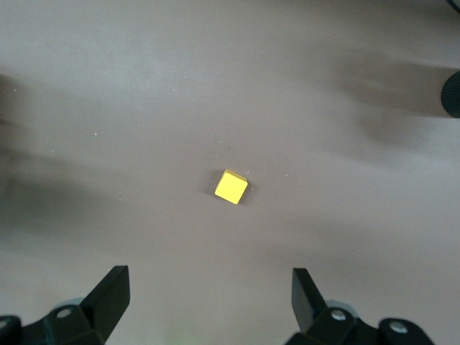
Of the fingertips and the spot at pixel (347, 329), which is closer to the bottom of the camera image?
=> the spot at pixel (347, 329)
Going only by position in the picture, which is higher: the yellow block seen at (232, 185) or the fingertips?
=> the yellow block seen at (232, 185)
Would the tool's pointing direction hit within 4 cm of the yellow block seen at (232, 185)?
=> yep
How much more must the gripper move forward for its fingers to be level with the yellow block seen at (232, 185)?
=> 38.7 cm
